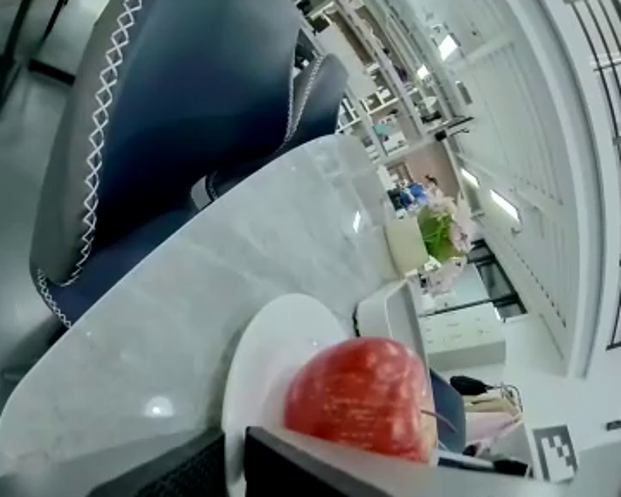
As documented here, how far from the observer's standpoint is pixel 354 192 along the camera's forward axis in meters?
0.490

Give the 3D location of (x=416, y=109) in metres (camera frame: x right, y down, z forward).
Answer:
(1.001, -1.274, 2.397)

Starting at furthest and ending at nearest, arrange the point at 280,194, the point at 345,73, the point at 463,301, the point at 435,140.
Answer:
the point at 463,301
the point at 435,140
the point at 345,73
the point at 280,194

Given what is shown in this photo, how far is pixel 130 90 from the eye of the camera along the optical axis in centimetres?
12.6

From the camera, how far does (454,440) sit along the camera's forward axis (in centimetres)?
75.4

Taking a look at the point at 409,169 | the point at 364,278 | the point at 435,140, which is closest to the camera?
the point at 364,278

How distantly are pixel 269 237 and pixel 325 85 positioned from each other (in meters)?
0.553

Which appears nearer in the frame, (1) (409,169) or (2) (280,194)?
(2) (280,194)

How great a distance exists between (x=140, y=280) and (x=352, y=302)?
23.1 centimetres

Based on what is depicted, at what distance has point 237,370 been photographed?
0.344ft

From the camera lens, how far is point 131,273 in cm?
8.0

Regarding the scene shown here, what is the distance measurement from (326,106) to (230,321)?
0.698m

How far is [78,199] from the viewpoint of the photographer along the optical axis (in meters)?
0.103

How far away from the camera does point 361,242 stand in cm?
40.3

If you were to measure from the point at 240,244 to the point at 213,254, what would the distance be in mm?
26

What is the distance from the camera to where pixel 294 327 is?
5.55 inches

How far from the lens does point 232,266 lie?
13.3 centimetres

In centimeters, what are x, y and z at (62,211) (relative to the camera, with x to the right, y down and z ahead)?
(-13.0, -2.8, 10.4)

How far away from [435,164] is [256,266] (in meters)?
7.404

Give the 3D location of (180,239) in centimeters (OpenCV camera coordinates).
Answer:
(-5.7, -0.6, 10.7)

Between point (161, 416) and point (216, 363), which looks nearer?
point (161, 416)

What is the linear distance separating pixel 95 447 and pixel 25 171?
3.409 feet

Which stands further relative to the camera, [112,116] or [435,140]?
[435,140]
